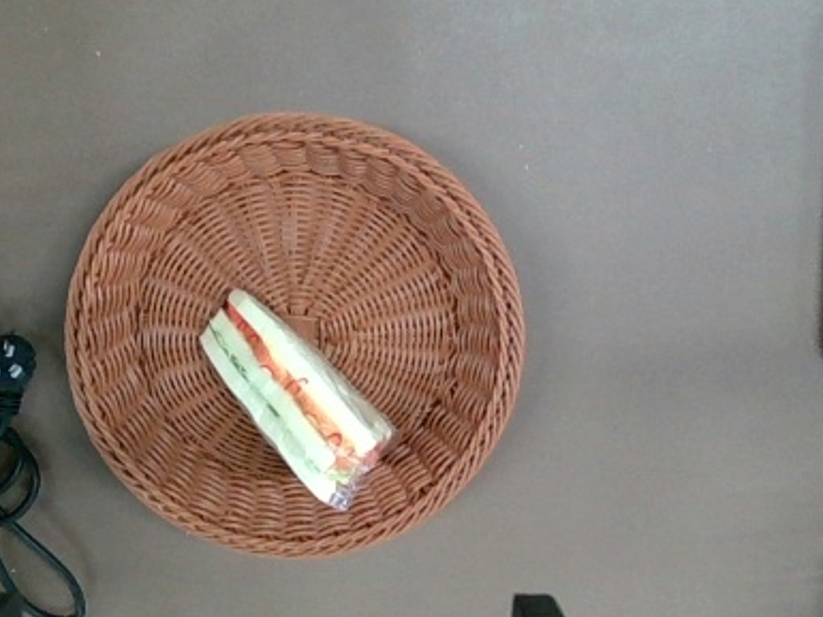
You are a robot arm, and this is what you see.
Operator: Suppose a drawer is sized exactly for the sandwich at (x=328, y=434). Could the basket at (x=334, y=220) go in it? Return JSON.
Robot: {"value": "no"}
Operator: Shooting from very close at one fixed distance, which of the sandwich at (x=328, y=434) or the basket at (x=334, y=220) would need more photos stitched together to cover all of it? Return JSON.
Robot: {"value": "the basket"}
